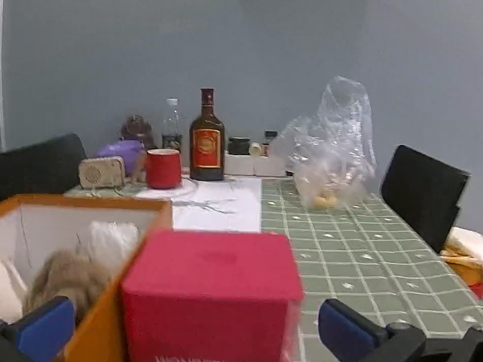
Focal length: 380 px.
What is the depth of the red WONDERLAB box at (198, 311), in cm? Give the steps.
Physical size: about 11.3 cm
Endpoints: (123, 304), (297, 322)
Size in the image = sqrt((297 - 123)^2 + (322 - 304)^2) = 175 px
Distance from the camera = focal length * physical size / size in the image = 380 * 11.3 / 175 = 24.5 cm
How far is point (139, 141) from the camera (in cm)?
112.7
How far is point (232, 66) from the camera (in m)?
1.12
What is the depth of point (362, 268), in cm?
52.3
